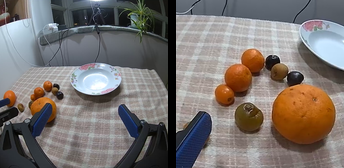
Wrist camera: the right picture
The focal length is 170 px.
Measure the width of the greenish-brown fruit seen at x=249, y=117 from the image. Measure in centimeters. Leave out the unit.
3.4

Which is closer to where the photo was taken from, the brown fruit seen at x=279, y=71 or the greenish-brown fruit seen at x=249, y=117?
greenish-brown fruit

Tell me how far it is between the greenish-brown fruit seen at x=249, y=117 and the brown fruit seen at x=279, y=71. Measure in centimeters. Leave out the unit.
9.5

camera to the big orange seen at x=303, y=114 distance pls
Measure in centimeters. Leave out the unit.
15.8

